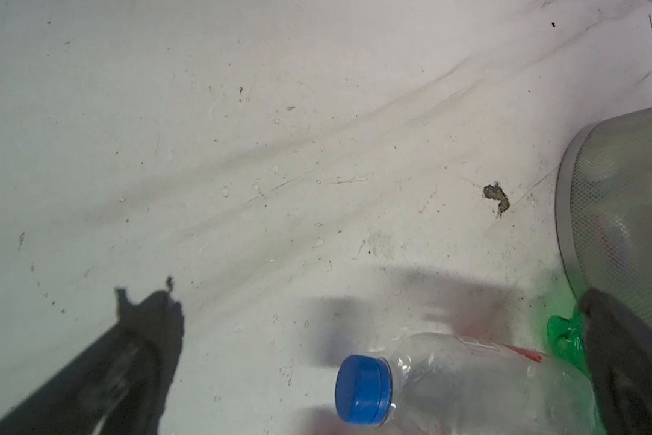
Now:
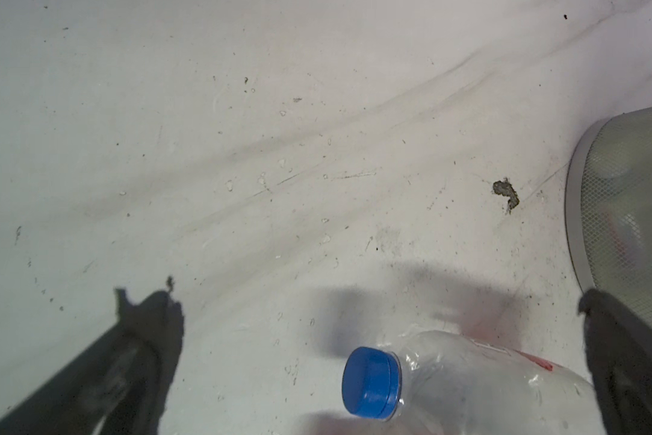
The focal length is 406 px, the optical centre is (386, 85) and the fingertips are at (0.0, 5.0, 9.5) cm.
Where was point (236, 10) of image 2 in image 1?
[231, 23]
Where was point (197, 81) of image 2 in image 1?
[193, 91]
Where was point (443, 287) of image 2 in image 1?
[436, 289]
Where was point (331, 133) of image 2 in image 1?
[324, 140]
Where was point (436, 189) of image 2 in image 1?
[427, 193]
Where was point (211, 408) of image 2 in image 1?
[207, 408]
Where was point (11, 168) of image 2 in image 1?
[14, 177]
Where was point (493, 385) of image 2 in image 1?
[485, 382]
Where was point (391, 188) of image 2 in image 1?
[382, 193]
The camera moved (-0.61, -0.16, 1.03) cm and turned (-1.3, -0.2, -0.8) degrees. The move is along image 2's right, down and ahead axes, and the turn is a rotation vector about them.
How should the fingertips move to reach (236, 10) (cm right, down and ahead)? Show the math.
Same point in image 1: (231, 23)
Lens distortion: small
Without the rotation = (231, 23) rotated by (1.3, 0.2, 0.8) degrees = (233, 11)
Shift in x = 233 - 236 = -3 px, too small to triangulate
Depth ~ 26.4 cm
Right of the camera ~ -9.7 cm
Down from the camera ~ -4.5 cm
From the fingertips = (right, down, depth) - fingertips = (-9.7, -4.5, 26.4) - (0.0, 5.0, 9.5) = (-9.7, -9.5, 16.9) cm
Between the fingers? no
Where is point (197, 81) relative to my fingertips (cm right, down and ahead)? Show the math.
Same point in image 1: (193, 91)
Lens distortion: small
Without the rotation = (193, 91) rotated by (1.3, 0.2, 0.8) degrees = (195, 79)
Shift in x = 195 - 197 = -2 px, too small to triangulate
Depth ~ 24.3 cm
Right of the camera = (x - centre x) * depth / focal length = (197 - 386) * 24.3 / 406 = -11.3 cm
Down from the camera = (y - centre y) * depth / focal length = (81 - 85) * 24.3 / 406 = -0.2 cm
From the fingertips = (right, down, depth) - fingertips = (-11.3, -0.2, 24.3) - (0.0, 5.0, 9.5) = (-11.3, -5.2, 14.8) cm
Between the fingers? no
